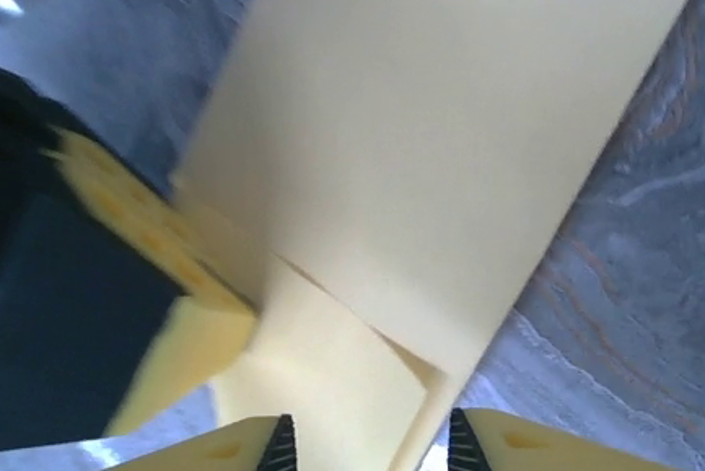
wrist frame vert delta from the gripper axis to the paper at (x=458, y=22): Up: 48 millimeters.
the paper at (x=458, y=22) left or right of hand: Right.
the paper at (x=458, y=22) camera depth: 139 millimeters.
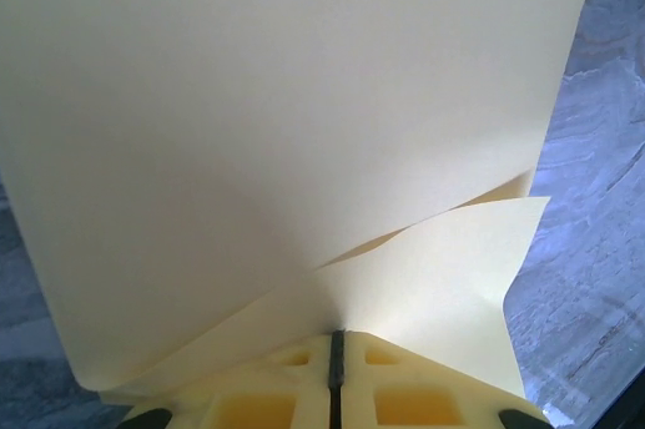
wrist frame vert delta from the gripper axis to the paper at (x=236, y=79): Up: 57 millimeters.
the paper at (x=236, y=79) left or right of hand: Left.
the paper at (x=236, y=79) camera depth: 59 millimeters.
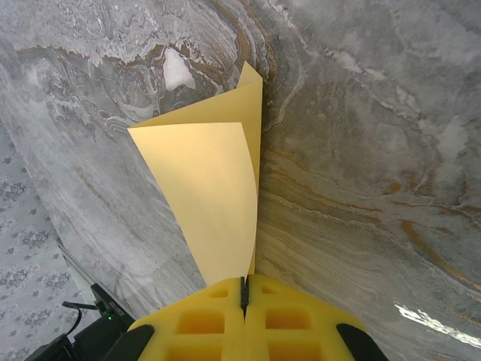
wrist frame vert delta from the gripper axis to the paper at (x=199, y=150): Up: 32 millimeters.
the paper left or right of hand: Left.
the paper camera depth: 120 millimeters.
